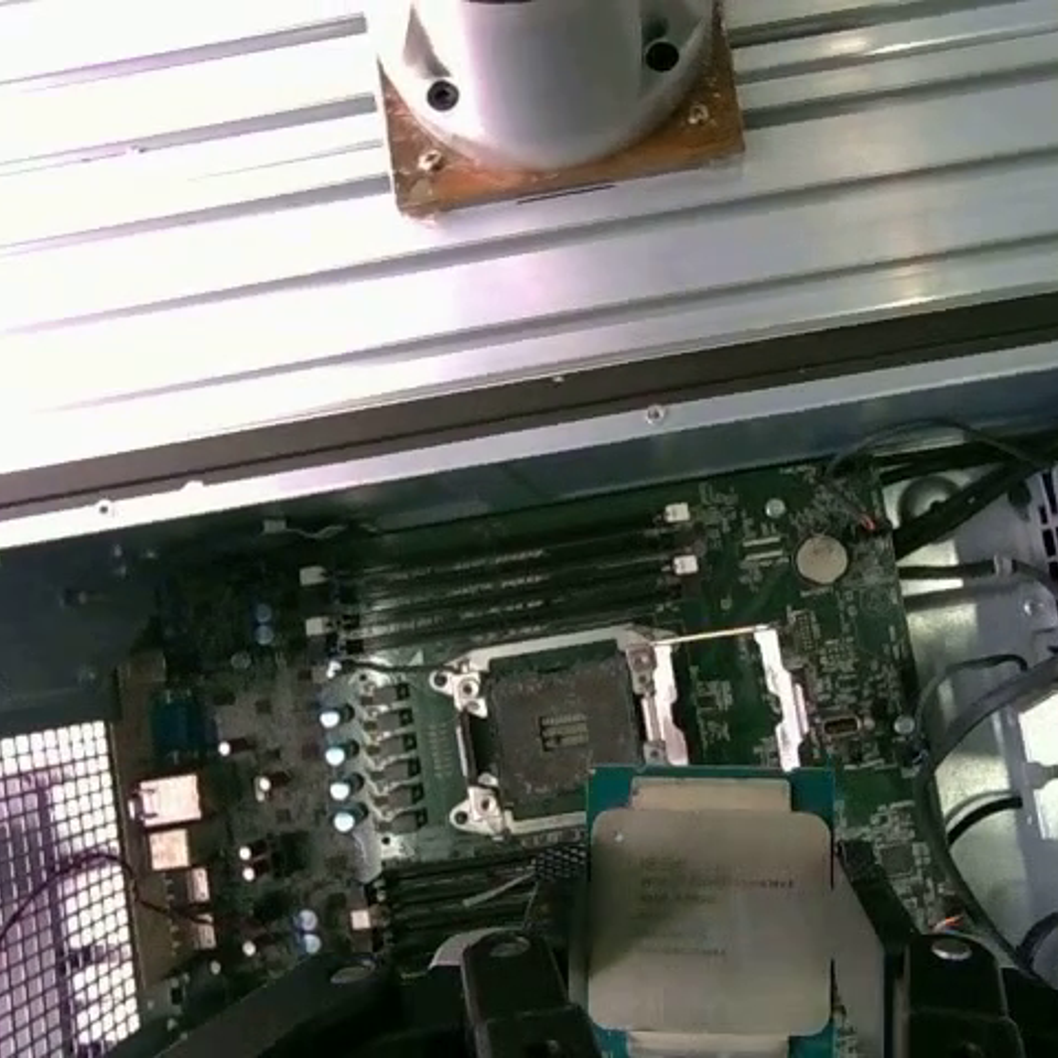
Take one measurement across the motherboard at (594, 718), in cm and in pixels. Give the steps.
Real span ≈ 30.5 cm
Opposite edges: (148, 761), (912, 689)
Span in pixels = √((912 − 148)² + (761 − 689)²) = 767 px
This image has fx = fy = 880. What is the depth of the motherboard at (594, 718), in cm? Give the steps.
Distance from the camera = focal length × real span ÷ span in pixels = 880 × 30.5 ÷ 767 = 35.0 cm
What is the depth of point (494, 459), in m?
0.212
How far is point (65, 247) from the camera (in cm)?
40.1
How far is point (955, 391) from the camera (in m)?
0.215
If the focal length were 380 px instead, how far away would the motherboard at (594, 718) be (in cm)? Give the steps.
Distance from the camera = focal length × real span ÷ span in pixels = 380 × 30.5 ÷ 767 = 15.1 cm
